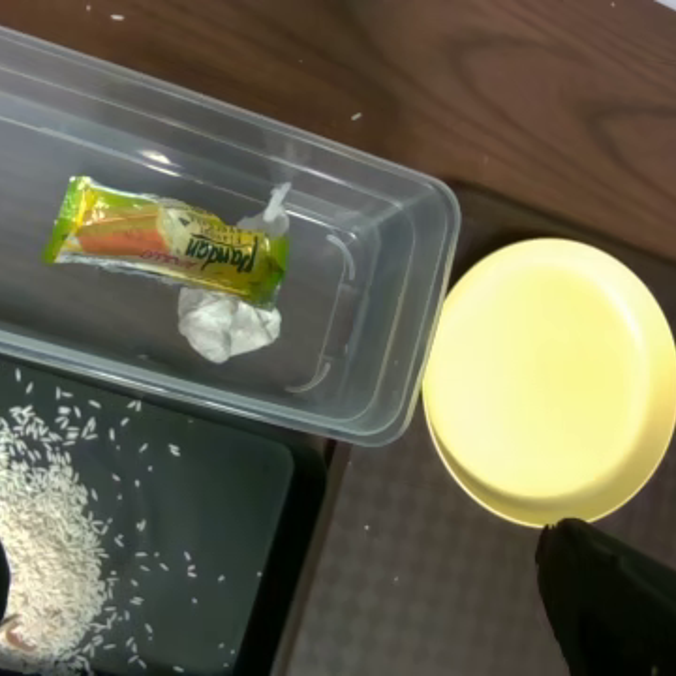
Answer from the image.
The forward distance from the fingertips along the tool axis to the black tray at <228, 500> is 220 mm.
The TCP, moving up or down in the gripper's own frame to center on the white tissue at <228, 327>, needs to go 73 mm down.
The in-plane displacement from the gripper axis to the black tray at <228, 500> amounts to 23 mm left and 180 mm down.
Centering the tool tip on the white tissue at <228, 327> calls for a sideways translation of 22 mm left.
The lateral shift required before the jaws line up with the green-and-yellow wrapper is 79 mm left.
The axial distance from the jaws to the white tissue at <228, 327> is 241 mm.
